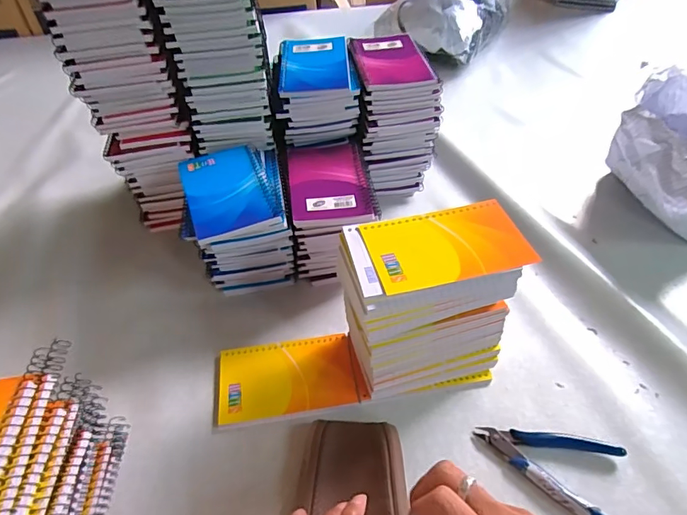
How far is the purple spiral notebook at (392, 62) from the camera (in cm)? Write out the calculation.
Edges: (349, 40), (437, 81)
Actual size ≈ 12.0 cm
Size in pixels = sqrt((437 - 349)^2 + (81 - 40)^2) = 97 px
Focal length ≈ 450 px
Distance = focal length * actual size / size in pixels = 450 * 12.0 / 97 = 55.7 cm
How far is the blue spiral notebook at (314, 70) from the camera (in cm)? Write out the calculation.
Edges: (279, 70), (350, 70)
Actual size ≈ 8.6 cm
Size in pixels = 350 - 279 = 71 px
Distance = focal length * actual size / size in pixels = 450 * 8.6 / 71 = 54.5 cm
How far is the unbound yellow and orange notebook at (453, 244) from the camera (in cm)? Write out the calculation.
Edges: (351, 264), (520, 233)
Actual size ≈ 14.3 cm
Size in pixels = sqrt((520 - 351)^2 + (264 - 233)^2) = 172 px
Distance = focal length * actual size / size in pixels = 450 * 14.3 / 172 = 37.4 cm
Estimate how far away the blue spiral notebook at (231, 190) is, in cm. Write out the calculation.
Edges: (188, 210), (280, 186)
Actual size ≈ 9.9 cm
Size in pixels = sqrt((280 - 188)^2 + (210 - 186)^2) = 95 px
Distance = focal length * actual size / size in pixels = 450 * 9.9 / 95 = 46.9 cm
